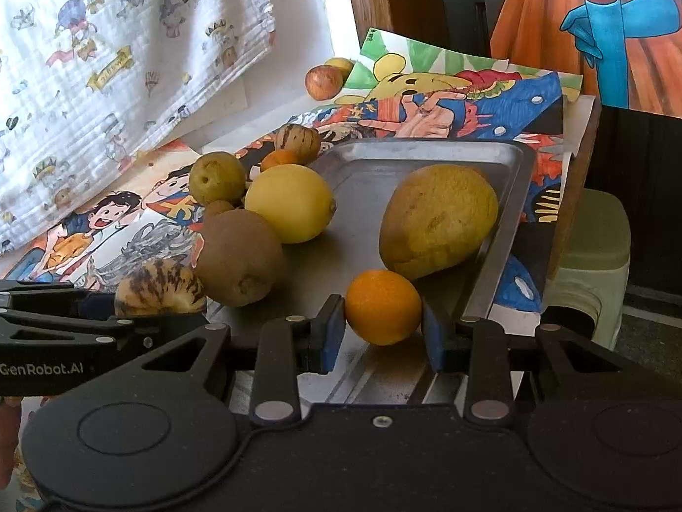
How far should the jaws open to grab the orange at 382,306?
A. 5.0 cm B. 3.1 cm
B.
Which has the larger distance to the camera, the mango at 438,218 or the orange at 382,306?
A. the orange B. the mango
B.
